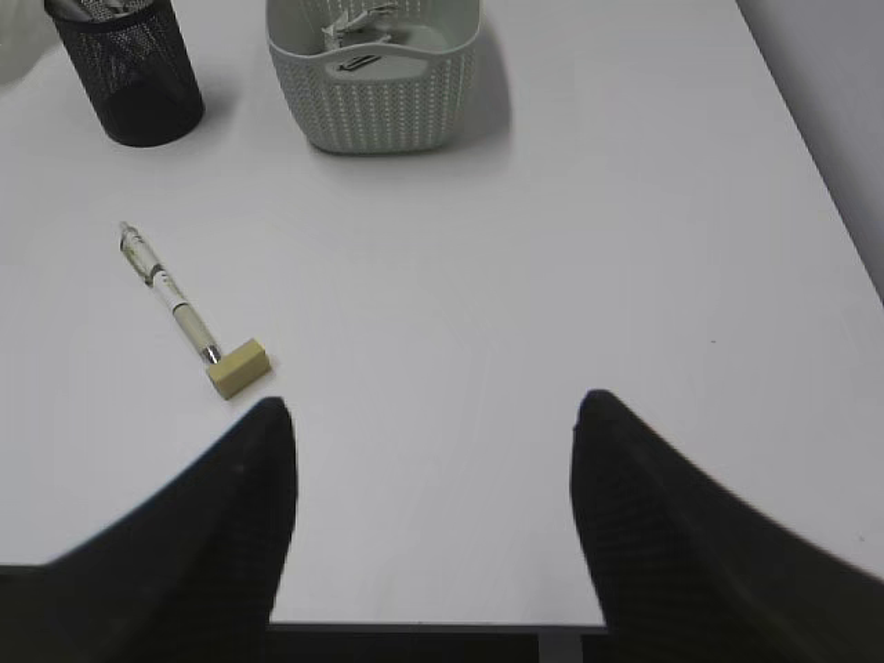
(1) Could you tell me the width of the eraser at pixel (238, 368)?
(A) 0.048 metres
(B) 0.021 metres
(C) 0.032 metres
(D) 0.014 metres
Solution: C
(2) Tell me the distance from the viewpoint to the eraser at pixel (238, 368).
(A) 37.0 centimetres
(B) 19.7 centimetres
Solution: A
